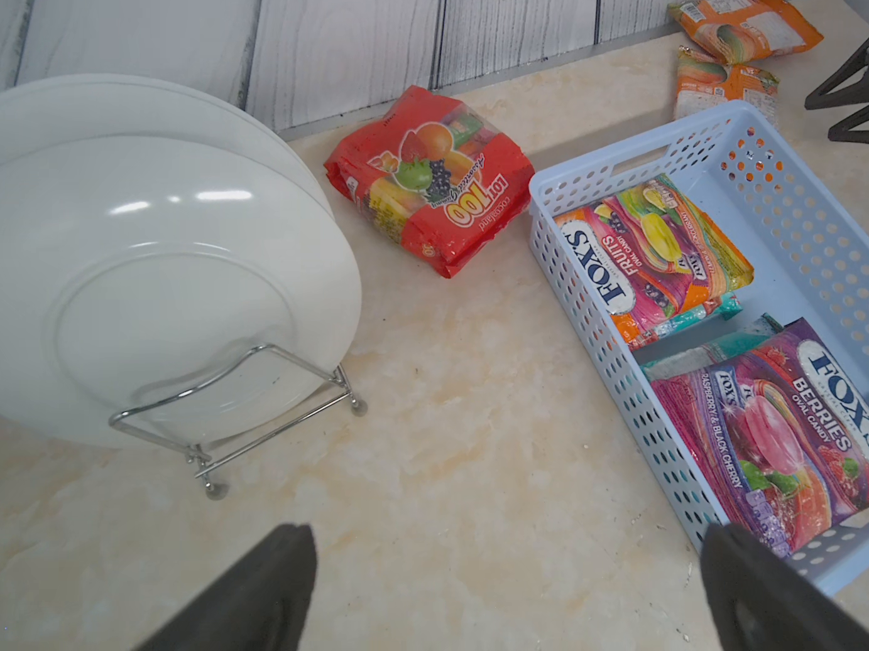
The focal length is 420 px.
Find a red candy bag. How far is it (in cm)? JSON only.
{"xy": [437, 176], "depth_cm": 38.7}
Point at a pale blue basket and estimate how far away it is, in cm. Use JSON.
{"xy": [827, 278], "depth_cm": 39.6}
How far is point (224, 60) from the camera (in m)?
0.39
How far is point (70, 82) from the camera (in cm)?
19.8
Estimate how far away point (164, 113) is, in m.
0.21
